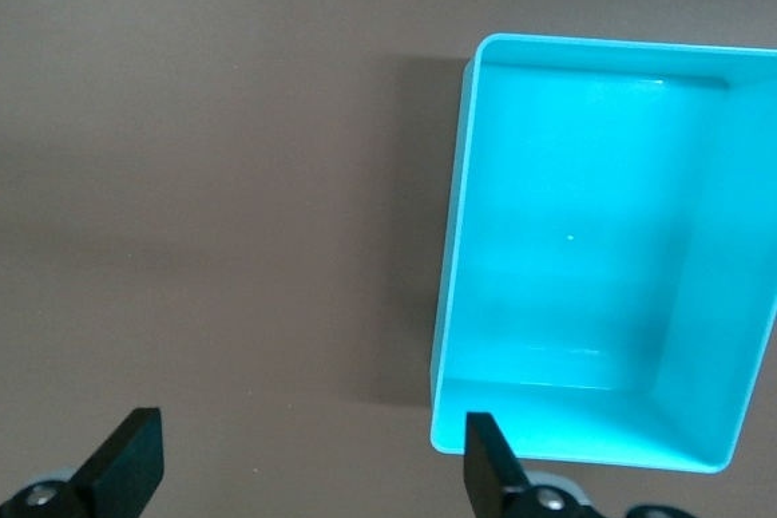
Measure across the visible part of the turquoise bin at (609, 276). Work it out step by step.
Real size ≈ 31.8 cm
Opposite edges: (594, 462), (626, 41)
Apparent size = √((626 − 594)² + (462 − 41)²) = 422 px
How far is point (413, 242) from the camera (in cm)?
47.4
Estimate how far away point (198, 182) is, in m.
0.467
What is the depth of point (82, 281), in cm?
49.9
